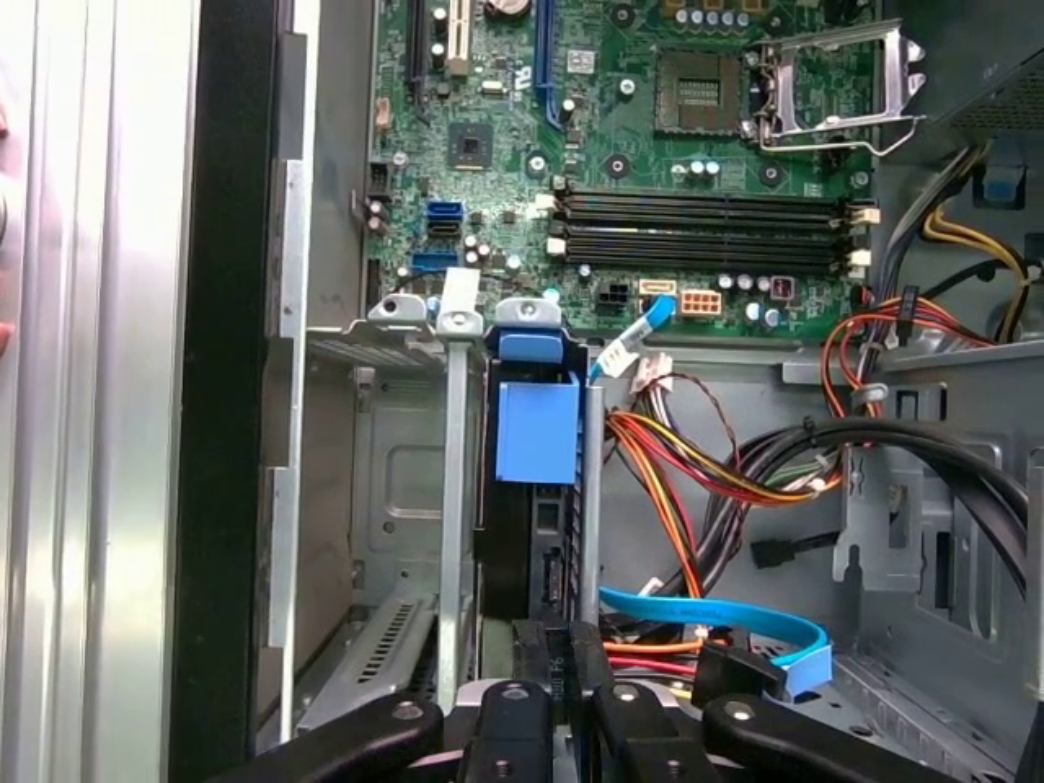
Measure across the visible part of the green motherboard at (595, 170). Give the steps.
Actual span ≈ 24.1 cm
Edges: (371, 170), (870, 170)
Span in the image = 870 - 371 = 499 px
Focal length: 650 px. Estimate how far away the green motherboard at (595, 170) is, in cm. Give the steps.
Distance from the camera = focal length × actual span / span in the image = 650 × 24.1 / 499 = 31.4 cm
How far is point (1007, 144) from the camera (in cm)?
29.7
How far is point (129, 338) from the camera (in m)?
0.33
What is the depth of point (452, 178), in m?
0.31
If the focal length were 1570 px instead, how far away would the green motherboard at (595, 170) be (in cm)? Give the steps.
Distance from the camera = focal length × actual span / span in the image = 1570 × 24.1 / 499 = 75.8 cm
